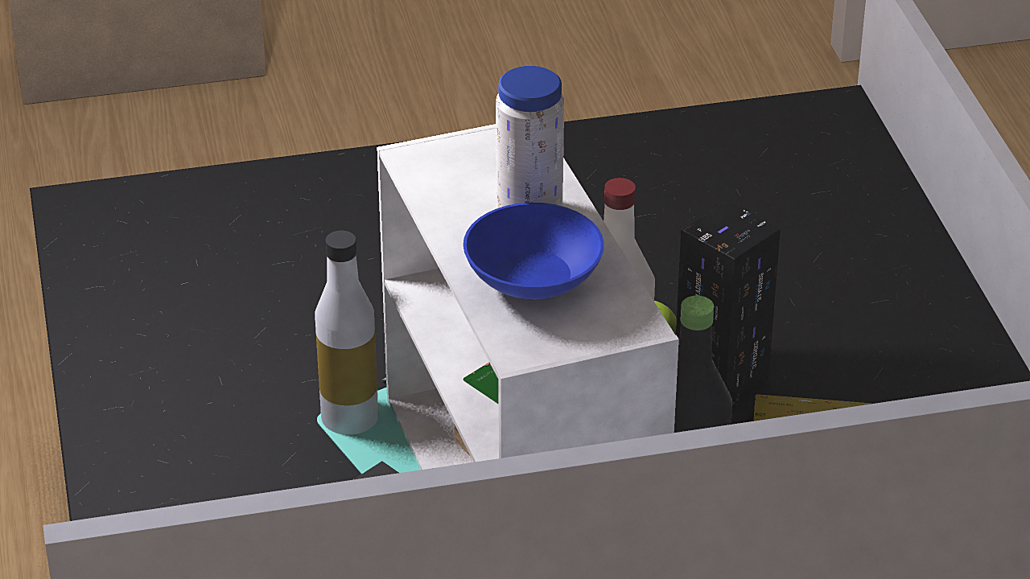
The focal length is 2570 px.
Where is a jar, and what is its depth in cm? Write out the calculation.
Pixel: (529, 137)
Edge pixels: (529, 66), (529, 202)
Apparent size = 202 - 66 = 136 px
Real size ≈ 12.6 cm
Depth = focal length * real size / apparent size = 2570 * 12.6 / 136 = 238.1 cm
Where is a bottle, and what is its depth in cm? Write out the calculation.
Pixel: (346, 342)
Edge pixels: (316, 334), (374, 331)
Apparent size = sqrt((374 - 316)^2 + (334 - 331)^2) = 58 px
Real size ≈ 5.8 cm
Depth = focal length * real size / apparent size = 2570 * 5.8 / 58 = 257.0 cm
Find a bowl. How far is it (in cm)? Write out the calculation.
Pixel: (533, 249)
Edge pixels: (464, 250), (603, 250)
Apparent size = 603 - 464 = 139 px
Real size ≈ 12.6 cm
Depth = focal length * real size / apparent size = 2570 * 12.6 / 139 = 233.0 cm
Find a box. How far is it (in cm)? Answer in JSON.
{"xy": [736, 288], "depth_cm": 259.9}
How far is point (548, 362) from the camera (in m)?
2.248
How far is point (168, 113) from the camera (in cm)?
420.5
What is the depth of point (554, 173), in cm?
236.3
